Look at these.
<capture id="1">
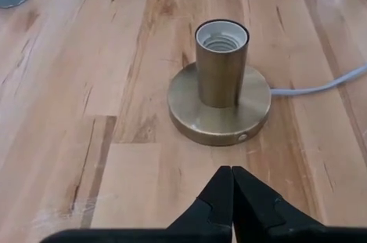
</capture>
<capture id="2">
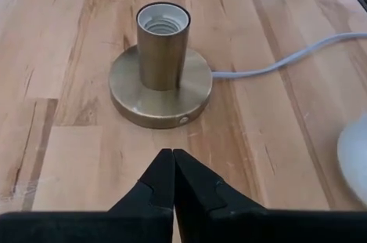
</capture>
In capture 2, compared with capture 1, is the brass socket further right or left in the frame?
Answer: left
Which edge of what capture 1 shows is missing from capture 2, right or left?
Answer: left
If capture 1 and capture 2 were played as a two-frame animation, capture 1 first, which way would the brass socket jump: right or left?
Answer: left
